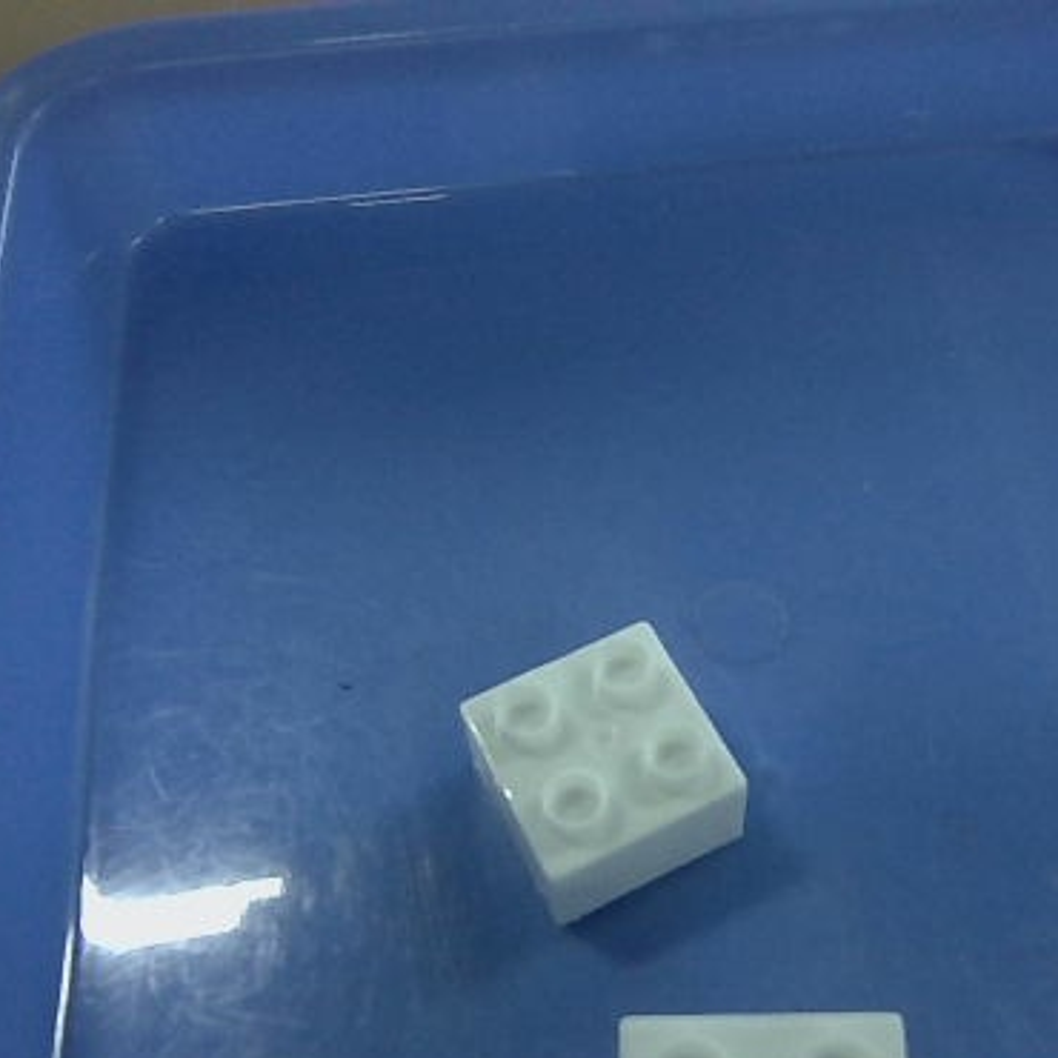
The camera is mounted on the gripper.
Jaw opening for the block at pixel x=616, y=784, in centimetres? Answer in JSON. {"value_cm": 3.2}
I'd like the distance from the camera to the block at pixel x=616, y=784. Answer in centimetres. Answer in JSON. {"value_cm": 19.0}
